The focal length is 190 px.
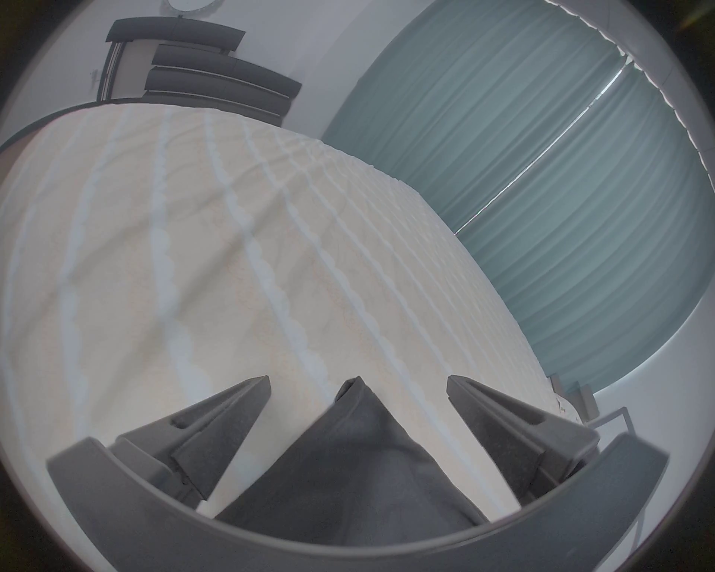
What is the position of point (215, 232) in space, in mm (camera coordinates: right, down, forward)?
(-119, -44, 137)

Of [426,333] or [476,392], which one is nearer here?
[476,392]

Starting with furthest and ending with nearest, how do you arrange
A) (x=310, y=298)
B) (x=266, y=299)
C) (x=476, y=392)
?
(x=310, y=298) > (x=266, y=299) > (x=476, y=392)

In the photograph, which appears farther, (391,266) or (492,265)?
(492,265)

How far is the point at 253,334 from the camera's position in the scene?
0.388 ft

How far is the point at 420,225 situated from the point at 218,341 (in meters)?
0.588

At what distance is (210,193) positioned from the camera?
153mm

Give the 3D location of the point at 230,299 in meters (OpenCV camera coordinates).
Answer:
(-0.088, 0.010, 0.120)

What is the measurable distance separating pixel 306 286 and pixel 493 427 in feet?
0.524

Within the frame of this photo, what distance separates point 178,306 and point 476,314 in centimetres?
52.4

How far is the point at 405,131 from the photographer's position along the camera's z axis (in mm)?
1256

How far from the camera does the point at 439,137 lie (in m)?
1.128

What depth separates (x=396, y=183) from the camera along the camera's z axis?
0.808 meters

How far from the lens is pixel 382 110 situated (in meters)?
1.303

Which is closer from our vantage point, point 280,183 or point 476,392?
point 476,392

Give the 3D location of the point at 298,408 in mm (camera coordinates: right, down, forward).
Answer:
(-38, 79, 109)

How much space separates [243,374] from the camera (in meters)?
0.101

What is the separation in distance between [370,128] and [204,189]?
6.026ft

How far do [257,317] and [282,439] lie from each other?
8.1cm

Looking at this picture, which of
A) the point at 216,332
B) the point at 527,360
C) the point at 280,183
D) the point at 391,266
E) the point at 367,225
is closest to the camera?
the point at 216,332

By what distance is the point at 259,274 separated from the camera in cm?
14.6

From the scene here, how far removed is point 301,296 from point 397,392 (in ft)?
0.399

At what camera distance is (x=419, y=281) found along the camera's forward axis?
12.58 inches
